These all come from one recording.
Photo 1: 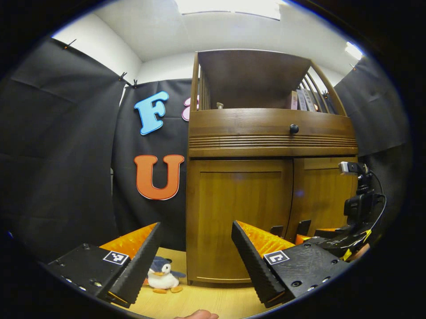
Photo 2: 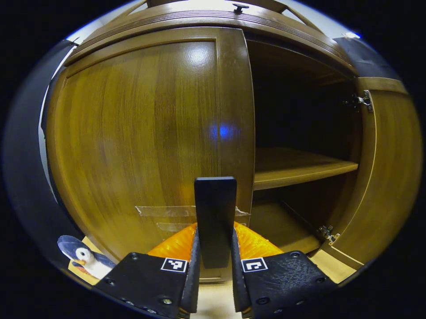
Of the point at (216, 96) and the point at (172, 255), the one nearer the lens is the point at (172, 255).
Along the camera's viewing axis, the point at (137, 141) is 12 cm out.
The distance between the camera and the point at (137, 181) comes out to 13 cm.
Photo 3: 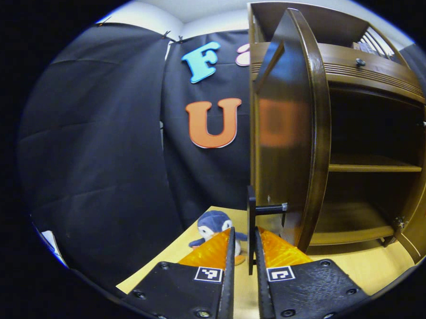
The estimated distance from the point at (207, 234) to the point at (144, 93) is 72 cm.
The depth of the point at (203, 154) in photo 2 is 13 cm.
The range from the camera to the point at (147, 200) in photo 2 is 13 cm.
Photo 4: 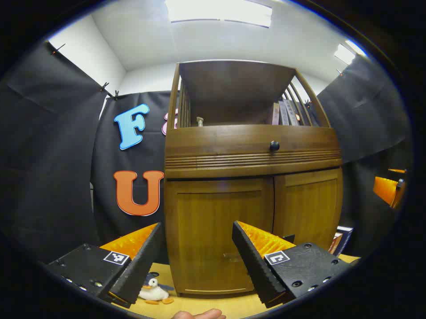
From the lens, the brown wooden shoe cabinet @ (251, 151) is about 31 cm away.
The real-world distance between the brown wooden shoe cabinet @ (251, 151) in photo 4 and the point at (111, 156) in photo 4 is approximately 69 cm.
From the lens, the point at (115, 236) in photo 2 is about 14 cm away.
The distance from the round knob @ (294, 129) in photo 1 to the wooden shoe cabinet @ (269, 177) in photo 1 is 14 cm.
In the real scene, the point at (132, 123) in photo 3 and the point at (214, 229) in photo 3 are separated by 61 cm, point to point.
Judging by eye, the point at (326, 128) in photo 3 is 8 cm from the camera.
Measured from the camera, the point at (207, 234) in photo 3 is 33 cm away.
